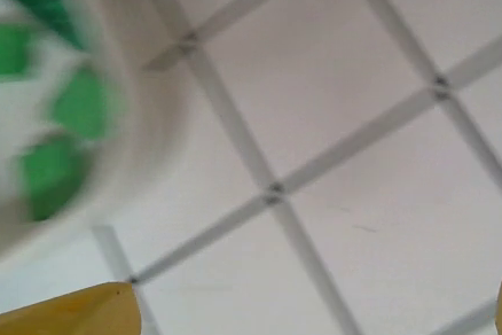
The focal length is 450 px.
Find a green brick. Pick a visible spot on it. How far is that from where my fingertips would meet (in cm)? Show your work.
Where the fingertips would meet: pixel (315, 304), depth ≈ 9.3 cm
Green brick: pixel (52, 166), depth ≈ 24.9 cm
Forward = object depth − fingertip depth = 24.9 − 9.3 = 15.6 cm
Right of the fingertips ≈ -14.2 cm
Down from the fingertips ≈ -1.8 cm
Straight-line distance = √(forward² + right² + down²) = √(15.6² + (-14.2)² + (-1.8)²) = 21.2 cm
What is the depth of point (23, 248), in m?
0.192
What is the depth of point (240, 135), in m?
0.245
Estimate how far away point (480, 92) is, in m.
0.218
